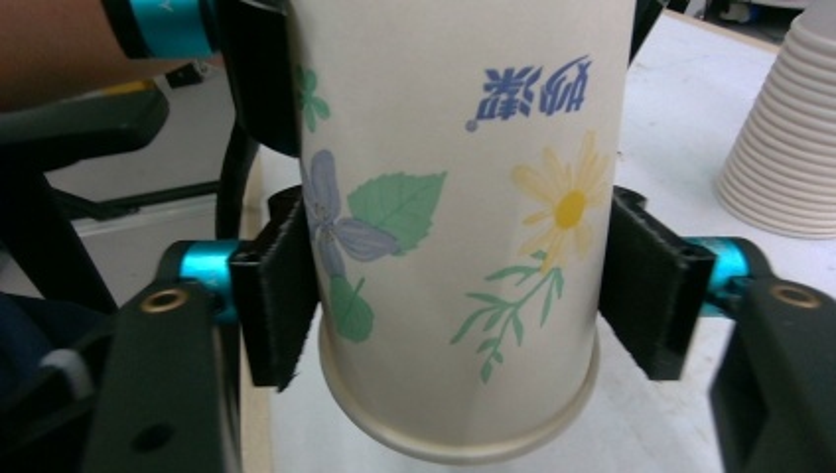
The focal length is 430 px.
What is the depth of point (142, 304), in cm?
6.9
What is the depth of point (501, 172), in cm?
6.5
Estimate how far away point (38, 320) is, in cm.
29.0
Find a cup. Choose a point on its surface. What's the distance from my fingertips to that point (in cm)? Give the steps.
Where the fingertips would meet: pixel (451, 261), depth ≈ 11.2 cm
Cup: pixel (458, 198), depth ≈ 6.6 cm
Forward = object depth - fingertip depth = 6.6 - 11.2 = -4.6 cm
Right of the fingertips ≈ -0.3 cm
Down from the fingertips ≈ -1.2 cm
Straight-line distance = √(forward² + right² + down²) = √((-4.6)² + (-0.3)² + (-1.2)²) = 4.8 cm
